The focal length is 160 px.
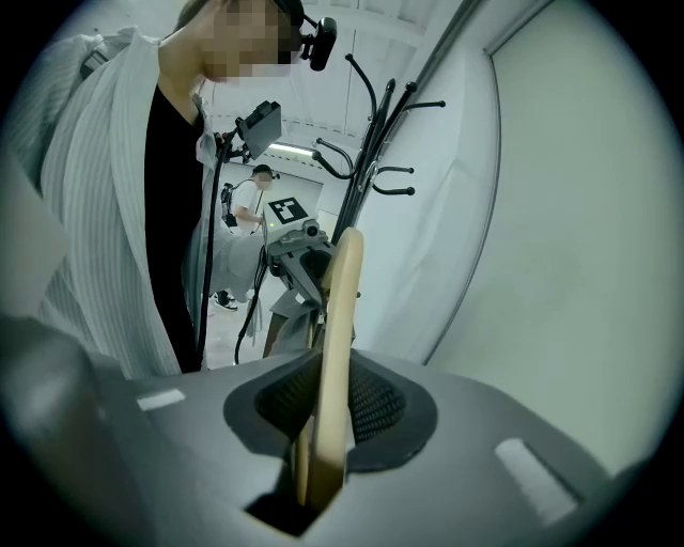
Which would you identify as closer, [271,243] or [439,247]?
[271,243]

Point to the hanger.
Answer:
(336, 343)

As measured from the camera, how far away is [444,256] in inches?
18.37

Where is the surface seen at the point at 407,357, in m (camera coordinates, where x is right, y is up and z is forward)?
(0.234, -0.306, 0.514)

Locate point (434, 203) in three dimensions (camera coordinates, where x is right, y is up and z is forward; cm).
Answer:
(32.4, 23.9, 49.8)

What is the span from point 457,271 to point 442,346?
0.899ft

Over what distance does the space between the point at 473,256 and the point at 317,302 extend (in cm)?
56.3

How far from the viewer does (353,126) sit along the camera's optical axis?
209.2 cm

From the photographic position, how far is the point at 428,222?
0.511 meters

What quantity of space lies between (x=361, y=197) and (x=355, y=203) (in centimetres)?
2.6

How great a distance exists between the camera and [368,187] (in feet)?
1.265

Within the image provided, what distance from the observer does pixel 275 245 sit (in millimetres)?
229

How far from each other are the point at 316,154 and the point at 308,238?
0.732 feet

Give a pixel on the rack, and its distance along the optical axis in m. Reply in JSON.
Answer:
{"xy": [374, 128], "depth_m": 0.355}

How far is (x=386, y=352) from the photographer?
54.5 centimetres

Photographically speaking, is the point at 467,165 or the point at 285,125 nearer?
the point at 467,165

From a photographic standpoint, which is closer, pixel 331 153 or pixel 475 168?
pixel 475 168

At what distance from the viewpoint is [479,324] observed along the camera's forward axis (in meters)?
0.400

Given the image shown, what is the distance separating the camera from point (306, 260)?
0.786 feet
